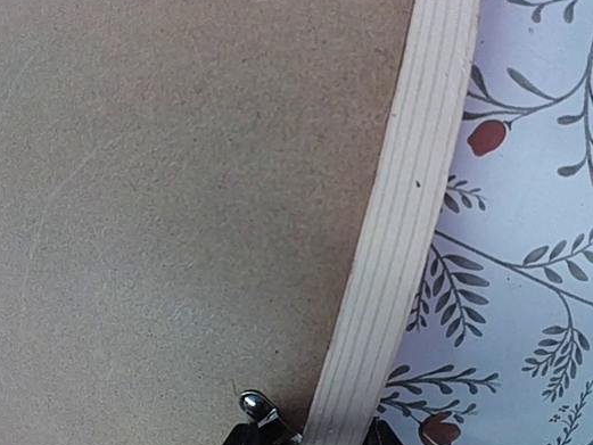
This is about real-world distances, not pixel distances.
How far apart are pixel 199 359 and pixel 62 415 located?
7.4 centimetres

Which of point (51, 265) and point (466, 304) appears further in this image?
point (51, 265)

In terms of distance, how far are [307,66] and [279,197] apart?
0.033 meters

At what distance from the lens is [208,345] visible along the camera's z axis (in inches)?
3.85

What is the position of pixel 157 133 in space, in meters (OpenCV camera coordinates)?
(-0.037, -0.024, 0.098)

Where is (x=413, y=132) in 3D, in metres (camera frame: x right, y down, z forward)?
(0.024, -0.019, 0.077)

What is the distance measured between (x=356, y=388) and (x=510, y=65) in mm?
88

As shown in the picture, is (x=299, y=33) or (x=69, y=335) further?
(x=69, y=335)

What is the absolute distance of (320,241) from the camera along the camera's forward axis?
0.294 ft

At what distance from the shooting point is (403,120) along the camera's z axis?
0.252ft

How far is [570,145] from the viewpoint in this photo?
0.080 m

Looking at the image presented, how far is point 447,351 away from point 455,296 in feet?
0.048

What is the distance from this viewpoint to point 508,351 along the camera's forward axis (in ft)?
0.285

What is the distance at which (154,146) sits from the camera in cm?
9.9

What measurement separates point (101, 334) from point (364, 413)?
8.1cm

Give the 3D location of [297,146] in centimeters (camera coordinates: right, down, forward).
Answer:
(0.0, -1.8, 9.0)

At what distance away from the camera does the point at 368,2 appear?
0.084 metres

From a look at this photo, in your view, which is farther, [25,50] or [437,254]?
[25,50]

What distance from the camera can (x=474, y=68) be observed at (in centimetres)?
8.6

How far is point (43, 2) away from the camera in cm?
10.9

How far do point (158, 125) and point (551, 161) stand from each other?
0.336 feet
